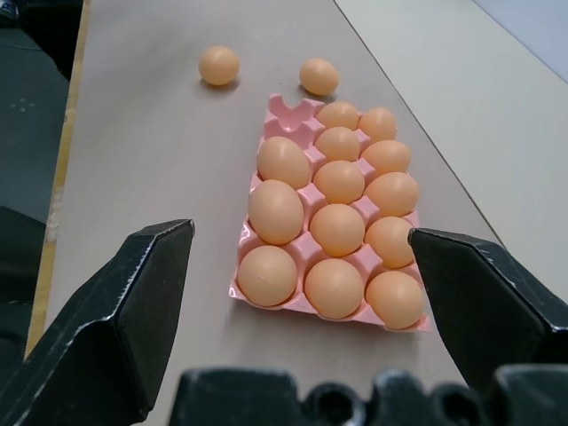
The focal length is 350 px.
### i need the depth for the spot at pixel (x=459, y=301)
Report lengths in inches. Format: JSON
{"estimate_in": 3.1}

### how far is it the spot at pixel (x=329, y=311) to the spot at pixel (x=287, y=218)
Report lengths in inches. Format: JSON
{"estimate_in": 2.6}

### From the camera, how far is the spot at pixel (x=435, y=282)? Report lengths in inches. Format: JSON
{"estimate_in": 3.5}

### how far is the spot at pixel (x=331, y=232) from the spot at pixel (x=417, y=114) in real life
Report lengths in inches. Format: JSON
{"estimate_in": 10.5}

